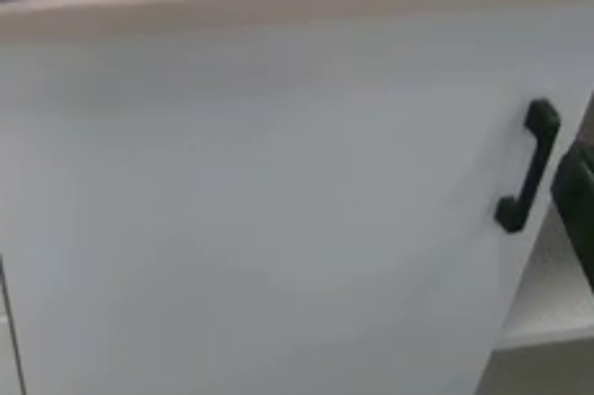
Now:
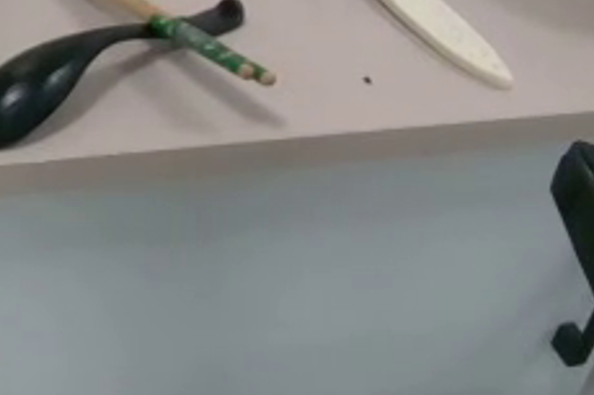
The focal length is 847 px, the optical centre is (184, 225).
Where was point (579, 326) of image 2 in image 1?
[515, 196]
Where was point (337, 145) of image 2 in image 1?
[288, 0]
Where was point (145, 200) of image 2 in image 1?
[126, 52]
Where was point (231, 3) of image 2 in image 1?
out of view
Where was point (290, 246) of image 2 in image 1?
[254, 104]
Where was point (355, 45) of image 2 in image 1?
out of view
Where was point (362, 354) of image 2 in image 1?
[324, 219]
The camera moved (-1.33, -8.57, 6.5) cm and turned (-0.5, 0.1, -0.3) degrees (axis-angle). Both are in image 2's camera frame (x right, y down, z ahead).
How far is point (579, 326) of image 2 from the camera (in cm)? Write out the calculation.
In image 1: (515, 196)
Lens distortion: small
With the camera's turn undone = (515, 196) rotated by (0.5, -0.1, 0.3) degrees = (514, 190)
Parallax in y = 190 - 326 = -136 px
Pixels from centre = 190 - 225 = -35 px
Depth = (focal length * move down - pixels from centre * move ahead) / parallax = (847 * (-8.57) - (-35) * 6.5) / (-136) = (-7258.79 - (-227.5)) / (-136) = -7031.29 / (-136) = 51.7 cm
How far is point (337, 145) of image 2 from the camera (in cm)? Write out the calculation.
In image 1: (288, 0)
Lens distortion: small
With the camera's turn undone = (288, 0) rotated by (0.5, -0.1, 0.3) degrees = (288, -7)
Parallax in y = -7 - 145 = -152 px
Pixels from centre = -7 - 225 = -232 px
Depth = (focal length * move down - pixels from centre * move ahead) / parallax = (847 * (-8.57) - (-232) * 6.5) / (-152) = (-7258.79 - (-1508)) / (-152) = -5750.79 / (-152) = 37.8 cm
